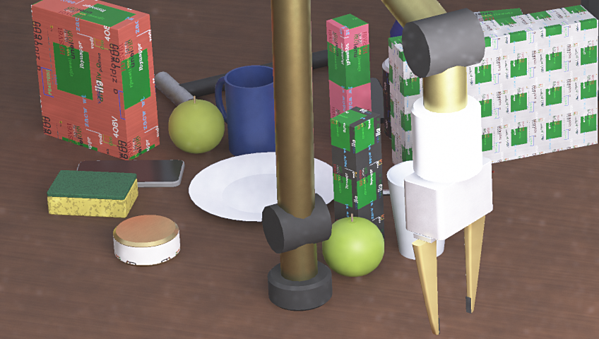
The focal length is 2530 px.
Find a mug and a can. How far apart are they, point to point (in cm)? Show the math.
Mug: pixel (248, 109), depth ≈ 346.6 cm
Can: pixel (146, 241), depth ≈ 322.2 cm
Offset across the image ≈ 21.4 cm
Depth offset = 346.6 - 322.2 = 24.4 cm
Straight-line distance = √(offset across the image² + depth offset²) = √(21.4² + 24.4²) = 32.5 cm
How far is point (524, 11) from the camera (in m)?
3.924
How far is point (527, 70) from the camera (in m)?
3.410
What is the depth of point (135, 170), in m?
3.467
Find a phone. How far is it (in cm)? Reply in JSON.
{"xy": [143, 170], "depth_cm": 346.6}
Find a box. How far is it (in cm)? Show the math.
Pixel: (357, 166)
Opposite edges: (354, 106), (358, 217)
Apparent size = √((358 - 354)² + (217 - 106)²) = 111 px
Physical size ≈ 14.0 cm
Distance = focal length · physical size / apparent size = 2530 · 14.0 / 111 = 319.1 cm
